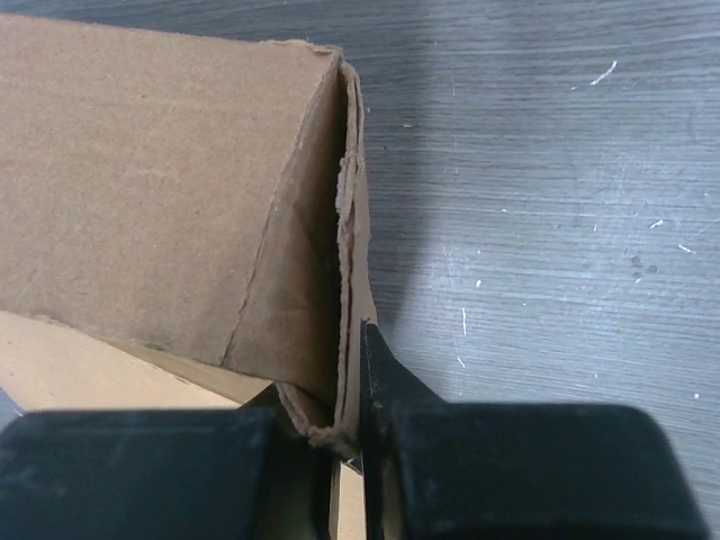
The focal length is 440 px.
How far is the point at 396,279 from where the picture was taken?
253 mm
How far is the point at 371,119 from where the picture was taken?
226 mm
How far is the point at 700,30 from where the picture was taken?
176 mm
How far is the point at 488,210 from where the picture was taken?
225 mm
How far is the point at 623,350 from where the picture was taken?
229 mm
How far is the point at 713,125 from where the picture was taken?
185 mm
